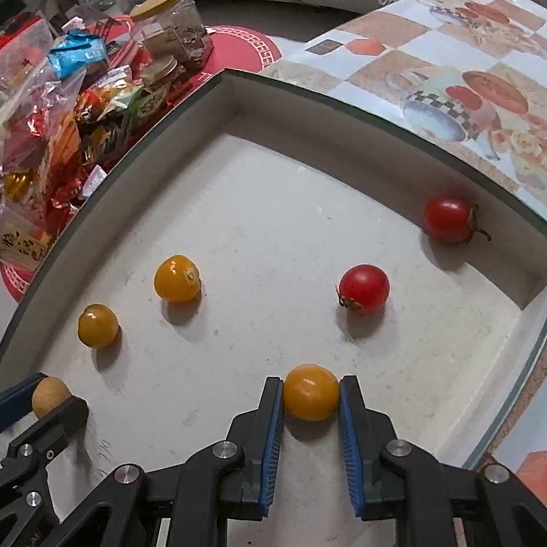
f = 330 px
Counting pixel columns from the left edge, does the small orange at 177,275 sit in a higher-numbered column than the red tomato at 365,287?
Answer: no
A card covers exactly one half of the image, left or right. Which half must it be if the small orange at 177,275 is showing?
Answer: right
